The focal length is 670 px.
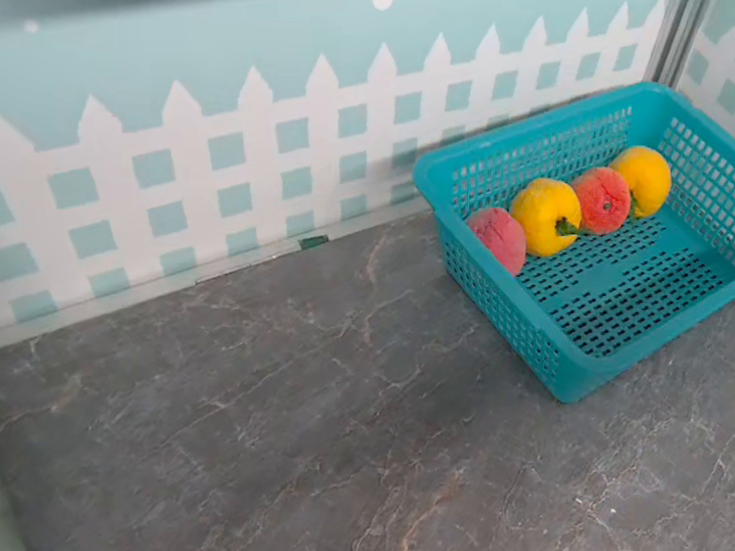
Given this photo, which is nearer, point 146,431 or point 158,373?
point 146,431

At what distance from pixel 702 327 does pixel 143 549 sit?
0.546 m

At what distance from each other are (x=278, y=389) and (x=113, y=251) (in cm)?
18.9

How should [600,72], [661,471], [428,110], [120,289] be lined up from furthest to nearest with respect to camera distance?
[600,72], [428,110], [120,289], [661,471]

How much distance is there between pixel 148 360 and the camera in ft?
1.970

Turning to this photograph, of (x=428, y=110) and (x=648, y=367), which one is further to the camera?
(x=428, y=110)

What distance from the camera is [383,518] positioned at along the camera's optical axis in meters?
0.510

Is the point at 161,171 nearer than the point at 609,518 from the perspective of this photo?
No

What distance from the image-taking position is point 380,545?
0.495 metres

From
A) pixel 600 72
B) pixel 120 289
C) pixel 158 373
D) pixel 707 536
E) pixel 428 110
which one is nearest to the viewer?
pixel 707 536

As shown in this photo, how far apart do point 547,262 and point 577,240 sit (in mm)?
56

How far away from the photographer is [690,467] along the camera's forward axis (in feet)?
1.781

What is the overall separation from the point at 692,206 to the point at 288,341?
1.561ft

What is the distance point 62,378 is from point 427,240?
0.344 m

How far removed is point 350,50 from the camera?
2.112 ft

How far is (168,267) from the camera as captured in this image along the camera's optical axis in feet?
2.266

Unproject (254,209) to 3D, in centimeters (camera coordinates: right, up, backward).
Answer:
(-9.9, 5.4, -69.7)

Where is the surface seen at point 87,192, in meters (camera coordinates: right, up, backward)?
(-0.213, 0.056, -0.612)

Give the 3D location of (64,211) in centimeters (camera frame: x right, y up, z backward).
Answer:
(-23.0, 4.1, -61.2)

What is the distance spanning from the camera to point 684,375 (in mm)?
609

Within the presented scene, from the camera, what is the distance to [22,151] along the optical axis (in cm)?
56.9

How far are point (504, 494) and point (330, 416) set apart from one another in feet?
0.514

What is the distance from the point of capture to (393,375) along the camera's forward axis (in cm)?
60.1
